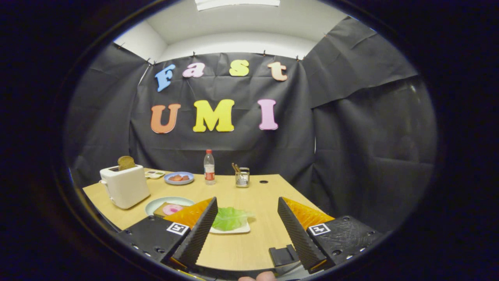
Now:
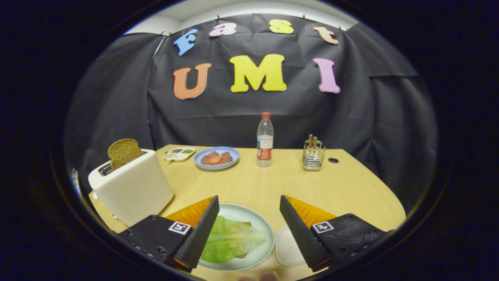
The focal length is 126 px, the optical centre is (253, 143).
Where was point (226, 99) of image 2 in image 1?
[189, 137]
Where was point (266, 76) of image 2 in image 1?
[219, 119]
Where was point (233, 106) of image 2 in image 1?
[194, 142]
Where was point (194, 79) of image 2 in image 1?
[167, 117]
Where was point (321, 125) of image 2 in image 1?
[262, 156]
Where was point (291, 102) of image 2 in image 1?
[236, 140]
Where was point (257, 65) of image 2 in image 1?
[213, 110]
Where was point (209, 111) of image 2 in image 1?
[176, 144]
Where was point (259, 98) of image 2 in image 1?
[213, 137]
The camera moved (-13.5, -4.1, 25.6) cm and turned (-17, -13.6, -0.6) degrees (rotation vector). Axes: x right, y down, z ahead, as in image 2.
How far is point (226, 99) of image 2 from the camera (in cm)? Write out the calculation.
Match in image 1: (189, 137)
Lens distortion: too large to triangulate
Depth ≈ 77.4 cm
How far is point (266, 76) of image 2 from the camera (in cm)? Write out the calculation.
Match in image 1: (219, 119)
Lens distortion: too large to triangulate
Depth ≈ 70.4 cm
